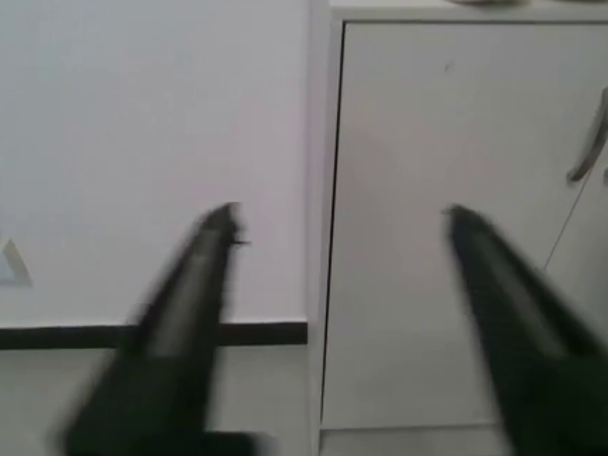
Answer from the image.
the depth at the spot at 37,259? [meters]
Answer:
I'd say 0.894 meters.
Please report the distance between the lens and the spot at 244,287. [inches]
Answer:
Close to 38.2 inches.
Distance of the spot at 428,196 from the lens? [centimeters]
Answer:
49.0 centimeters, roughly.
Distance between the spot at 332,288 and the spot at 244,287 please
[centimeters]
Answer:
roughly 43.8 centimeters
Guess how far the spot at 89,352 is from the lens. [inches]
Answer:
40.9 inches.
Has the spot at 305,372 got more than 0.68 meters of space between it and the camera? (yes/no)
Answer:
Yes.
